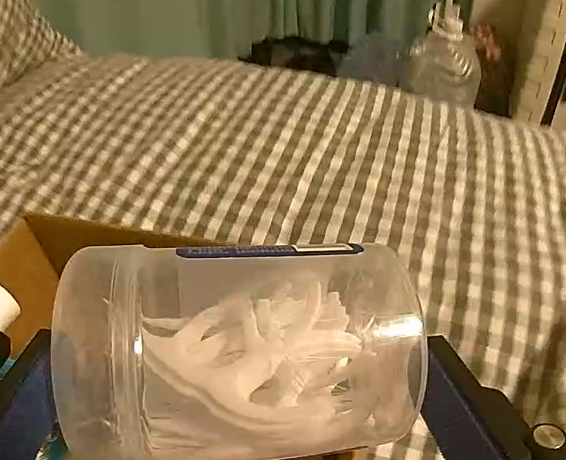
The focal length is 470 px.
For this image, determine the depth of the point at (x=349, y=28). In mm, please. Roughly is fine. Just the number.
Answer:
2002
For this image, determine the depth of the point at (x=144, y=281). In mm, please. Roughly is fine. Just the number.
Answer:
100
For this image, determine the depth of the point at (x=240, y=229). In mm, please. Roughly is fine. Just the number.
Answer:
355
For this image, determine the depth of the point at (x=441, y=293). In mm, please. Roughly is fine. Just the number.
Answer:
312
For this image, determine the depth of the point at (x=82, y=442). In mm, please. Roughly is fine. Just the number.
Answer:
91
